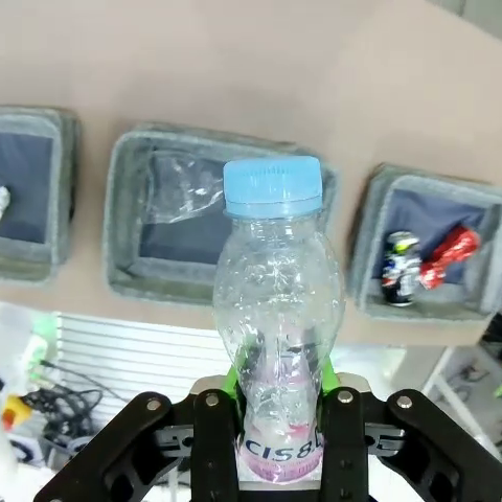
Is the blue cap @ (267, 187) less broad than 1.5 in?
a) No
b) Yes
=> b
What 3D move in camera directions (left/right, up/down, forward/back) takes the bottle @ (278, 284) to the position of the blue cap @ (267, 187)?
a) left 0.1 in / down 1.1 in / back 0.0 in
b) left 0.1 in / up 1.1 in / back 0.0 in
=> b
